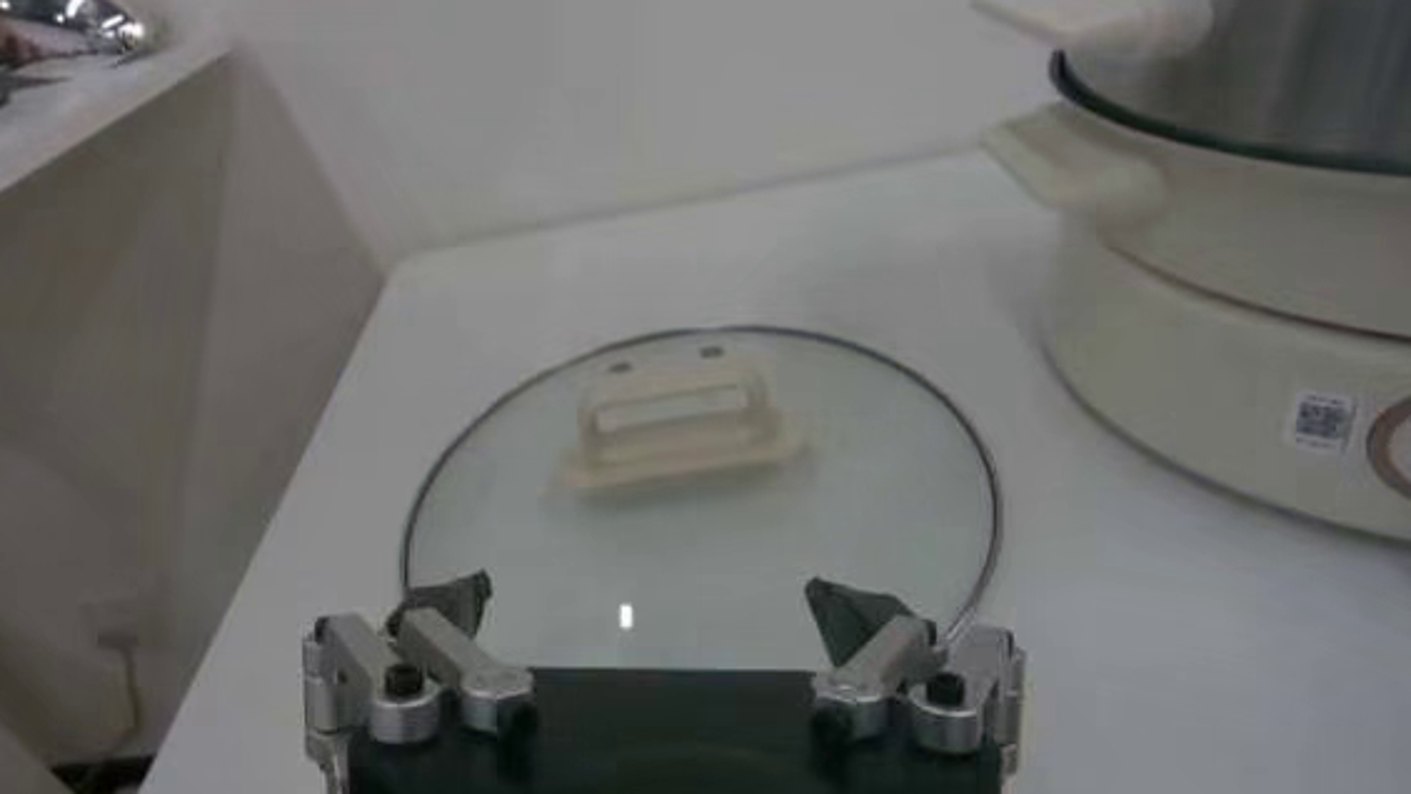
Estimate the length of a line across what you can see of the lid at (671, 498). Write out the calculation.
Actual size ≈ 28.3 cm
Edge pixels: (418, 498), (997, 498)
Size in pixels = 997 − 418 = 579 px
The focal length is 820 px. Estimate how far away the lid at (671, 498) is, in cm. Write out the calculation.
Depth = focal length × actual size / size in pixels = 820 × 28.3 / 579 = 40.1 cm
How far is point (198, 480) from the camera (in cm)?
86.8
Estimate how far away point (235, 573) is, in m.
0.946
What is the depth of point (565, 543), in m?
0.390
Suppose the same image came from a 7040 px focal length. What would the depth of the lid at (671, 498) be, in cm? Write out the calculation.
Depth = focal length × actual size / size in pixels = 7040 × 28.3 / 579 = 344.1 cm
